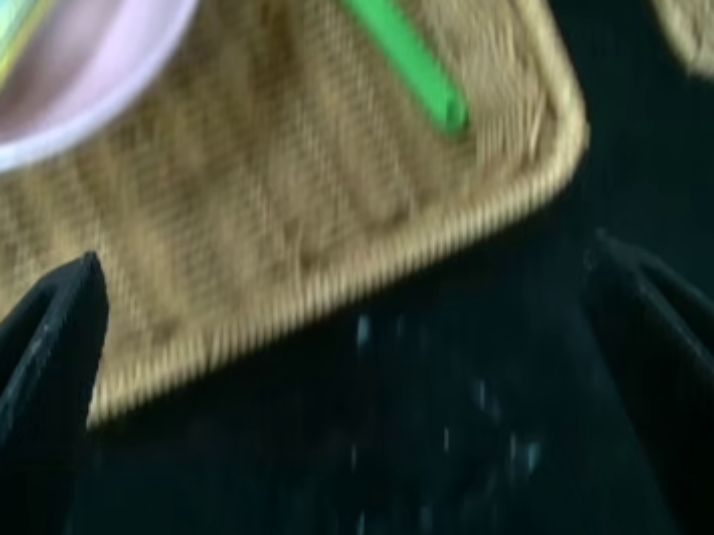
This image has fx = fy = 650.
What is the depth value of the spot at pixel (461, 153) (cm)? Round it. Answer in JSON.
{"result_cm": 27}
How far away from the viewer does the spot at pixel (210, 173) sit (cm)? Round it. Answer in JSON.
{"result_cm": 25}
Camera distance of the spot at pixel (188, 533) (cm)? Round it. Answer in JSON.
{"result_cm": 25}
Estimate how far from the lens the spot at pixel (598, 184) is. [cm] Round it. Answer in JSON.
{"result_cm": 29}
